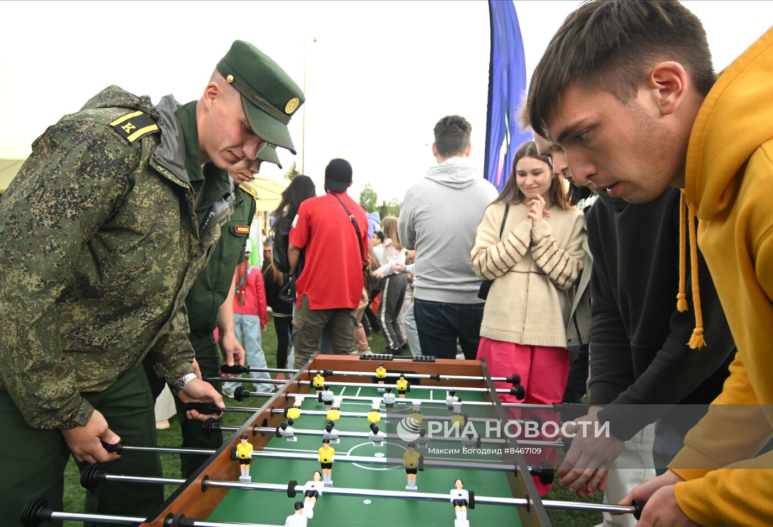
Can you tell me whether the pink trousers at (535, 383) or the metal rod at (370, 494) is closer to the camera? Format: JSON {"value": "metal rod"}
How far is the white foosball figure at (312, 494) away from the green military cap at (262, 91)? Report lengths in feet. Format: JSON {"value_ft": 3.0}
Could you estimate how far the white foosball figure at (312, 494) is from the camera? Report lengths in feet. Format: JSON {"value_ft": 3.9}
Let me know whether the yellow foosball figure at (244, 458) is farther from the camera than 3 ft. Format: JSON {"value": true}
how far apart the metal rod at (370, 494) and the pink trousers at (535, 383)
Report lengths in feet. Format: JSON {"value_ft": 3.3}
How far does pixel (225, 120) lie from the point of view of this shot? Report lengths in feet. Format: JSON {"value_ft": 4.9}
